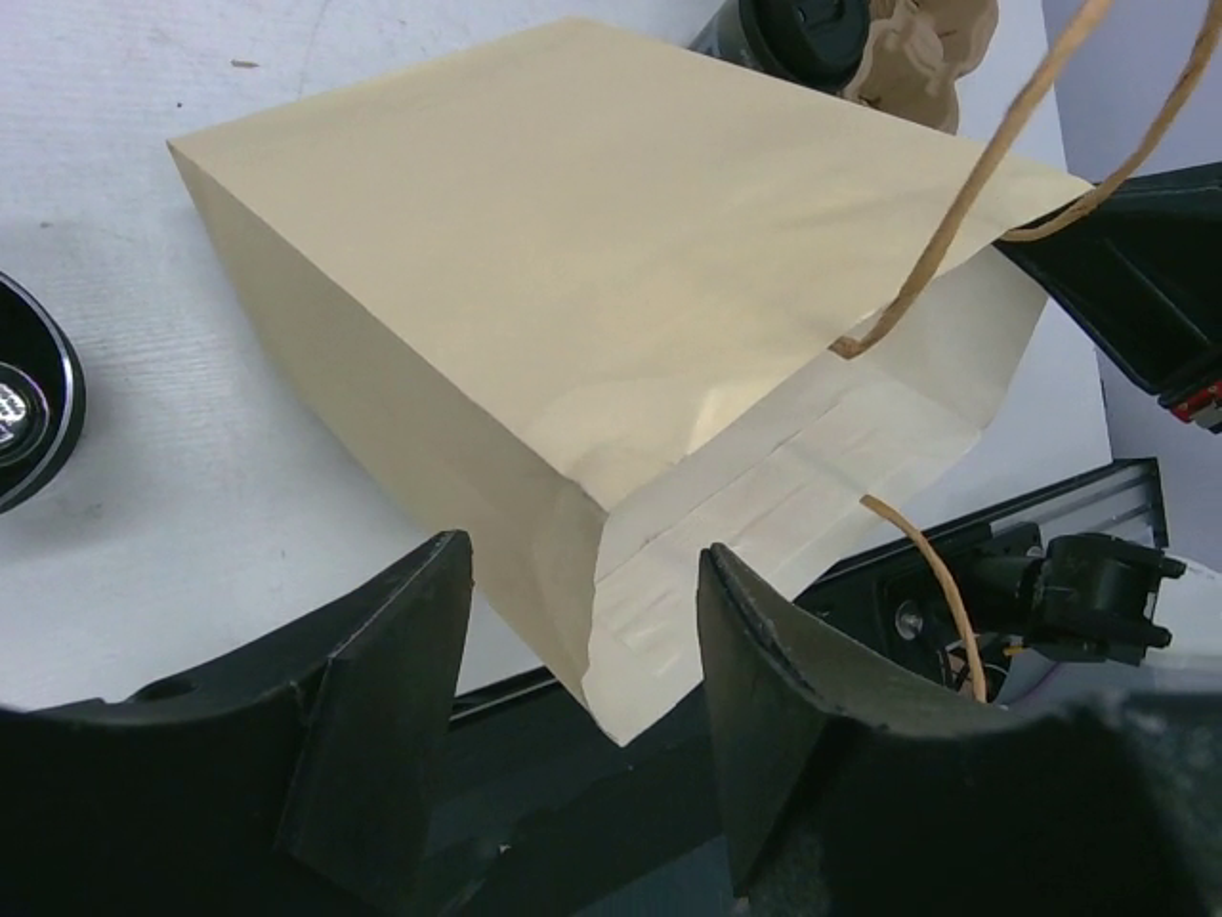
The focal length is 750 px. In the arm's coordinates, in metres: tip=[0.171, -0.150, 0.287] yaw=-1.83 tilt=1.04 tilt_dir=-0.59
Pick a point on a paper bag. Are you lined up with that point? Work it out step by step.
Paper bag: at (558, 262)
Where the gripper would land if lowered vertically: (343, 529)
Error right in the image ≈ 0.023 m
Error up in the image ≈ 0.082 m
Image right, in the arm's axes = (cos(yaw), sin(yaw)) = (cos(-1.83), sin(-1.83)) = (-0.256, -0.967)
Image up, in the arm's axes = (-sin(yaw), cos(yaw)) = (0.967, -0.256)
Move = error right × image right + error up × image up = 0.023 × (-0.256, -0.967) + 0.082 × (0.967, -0.256) = (0.073, -0.043) m
New position = tip + move = (0.171, -0.150) + (0.073, -0.043) = (0.244, -0.193) m
Distance to move = √(0.073² + (-0.043)²) = 0.085 m
Lined up (within 0.02 m)? 0.085 ≥ 0.02, so no
